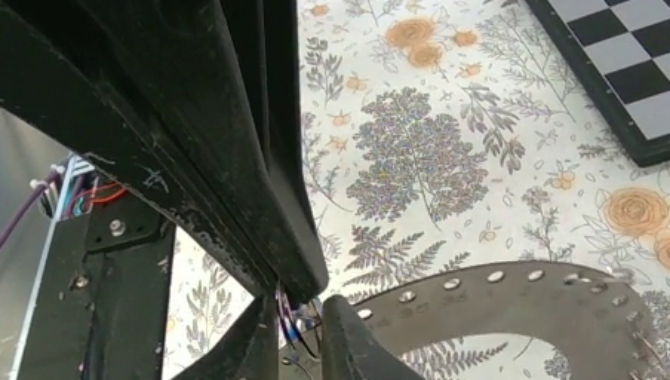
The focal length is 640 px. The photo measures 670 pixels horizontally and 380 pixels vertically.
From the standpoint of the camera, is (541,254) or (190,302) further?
(190,302)

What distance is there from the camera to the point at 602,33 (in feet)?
1.682

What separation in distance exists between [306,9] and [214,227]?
23.43 inches

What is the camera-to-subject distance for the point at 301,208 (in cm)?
15.1

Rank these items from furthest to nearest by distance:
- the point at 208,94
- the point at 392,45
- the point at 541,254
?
the point at 392,45
the point at 541,254
the point at 208,94

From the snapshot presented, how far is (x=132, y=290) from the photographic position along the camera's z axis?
49.8 cm

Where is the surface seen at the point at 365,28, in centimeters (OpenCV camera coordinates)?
(2.9, -15.6, 64.0)

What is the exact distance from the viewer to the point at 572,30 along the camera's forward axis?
524 millimetres

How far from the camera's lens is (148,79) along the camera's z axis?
10.8cm

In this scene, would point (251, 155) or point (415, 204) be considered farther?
point (415, 204)

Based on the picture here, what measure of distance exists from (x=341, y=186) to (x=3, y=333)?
0.990 ft

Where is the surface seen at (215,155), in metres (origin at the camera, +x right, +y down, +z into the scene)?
(-0.023, -0.006, 0.120)

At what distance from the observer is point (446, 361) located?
39.1cm

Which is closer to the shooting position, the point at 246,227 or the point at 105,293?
the point at 246,227

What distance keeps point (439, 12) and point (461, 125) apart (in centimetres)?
15.6

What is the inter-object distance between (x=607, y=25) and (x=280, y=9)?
432mm

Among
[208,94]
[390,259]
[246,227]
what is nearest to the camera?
[208,94]

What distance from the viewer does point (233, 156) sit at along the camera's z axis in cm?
12.1

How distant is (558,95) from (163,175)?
444 millimetres

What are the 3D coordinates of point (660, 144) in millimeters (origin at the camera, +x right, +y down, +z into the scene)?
(212, -29, 430)

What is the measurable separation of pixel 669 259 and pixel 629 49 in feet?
0.577

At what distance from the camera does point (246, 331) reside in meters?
0.113

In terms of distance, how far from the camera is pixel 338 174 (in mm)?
521
